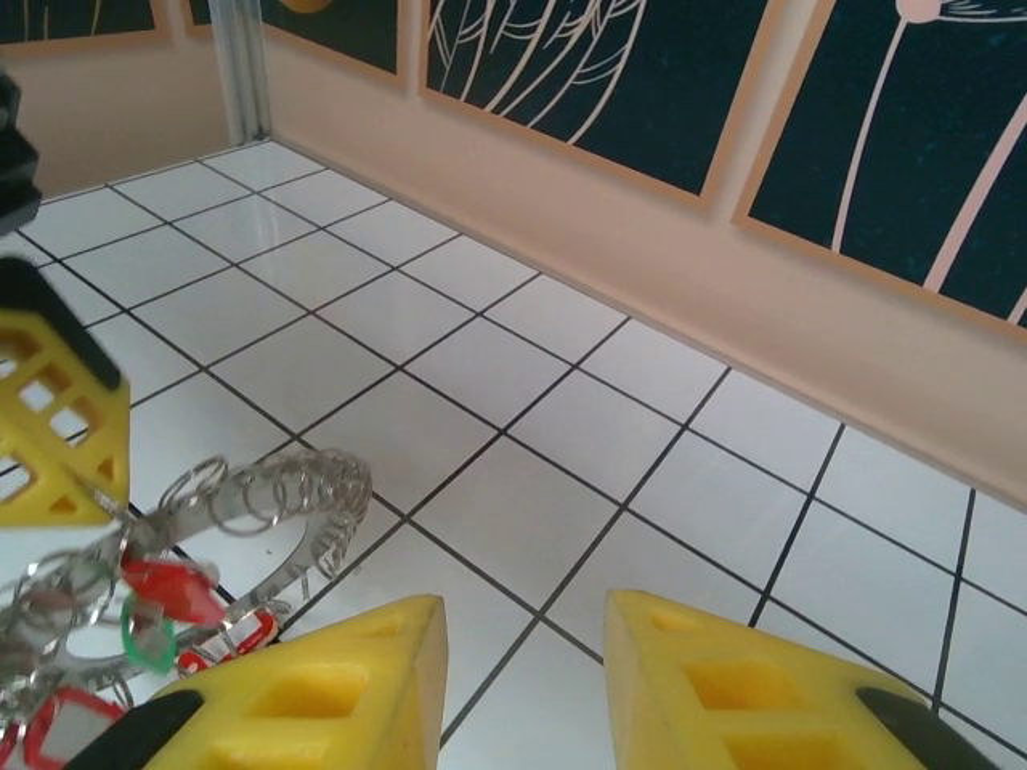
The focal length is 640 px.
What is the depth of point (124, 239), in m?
0.568
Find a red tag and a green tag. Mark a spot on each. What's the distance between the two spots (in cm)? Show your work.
Red tag: pixel (177, 586), depth ≈ 19.9 cm
Green tag: pixel (148, 632), depth ≈ 19.6 cm
Offset in the image plane ≈ 1.6 cm
Depth offset = 19.9 − 19.6 = 0.3 cm
Total distance = √(offset in the image plane² + depth offset²) = √(1.6² + 0.3²) = 1.6 cm
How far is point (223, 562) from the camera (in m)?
0.350
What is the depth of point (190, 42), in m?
0.718
